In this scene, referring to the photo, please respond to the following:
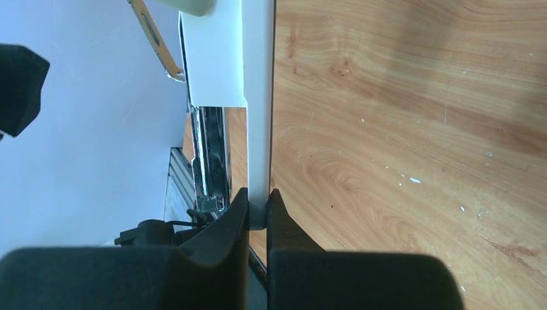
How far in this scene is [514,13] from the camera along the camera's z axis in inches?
7.04

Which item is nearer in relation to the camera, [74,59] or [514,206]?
[514,206]

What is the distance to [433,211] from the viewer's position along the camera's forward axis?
222 millimetres

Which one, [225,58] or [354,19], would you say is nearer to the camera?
[225,58]

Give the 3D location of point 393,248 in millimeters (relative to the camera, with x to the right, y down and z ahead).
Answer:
(99, 77, 251)

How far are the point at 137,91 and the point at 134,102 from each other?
0.03 meters

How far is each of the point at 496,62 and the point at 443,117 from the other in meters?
0.04

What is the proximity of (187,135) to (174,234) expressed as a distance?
229 mm

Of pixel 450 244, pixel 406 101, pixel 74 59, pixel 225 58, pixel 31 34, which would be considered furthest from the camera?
pixel 74 59

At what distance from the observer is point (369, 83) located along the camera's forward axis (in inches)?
10.50

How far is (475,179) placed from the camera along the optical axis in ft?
0.65

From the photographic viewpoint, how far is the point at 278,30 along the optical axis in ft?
1.23

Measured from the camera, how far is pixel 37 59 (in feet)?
0.46

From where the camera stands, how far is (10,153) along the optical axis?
0.59 meters

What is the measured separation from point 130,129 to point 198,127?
0.65m

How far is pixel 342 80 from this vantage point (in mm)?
293

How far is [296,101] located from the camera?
35.1 cm

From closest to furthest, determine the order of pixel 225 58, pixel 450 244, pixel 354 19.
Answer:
pixel 225 58 → pixel 450 244 → pixel 354 19

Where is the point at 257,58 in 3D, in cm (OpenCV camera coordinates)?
(-0.5, -3.0, 9.3)

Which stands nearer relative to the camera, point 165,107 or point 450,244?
point 450,244

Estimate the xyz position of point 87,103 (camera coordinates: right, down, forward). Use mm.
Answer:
(-379, -104, 618)

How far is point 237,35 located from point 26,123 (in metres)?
0.15

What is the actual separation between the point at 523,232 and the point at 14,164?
0.79 m
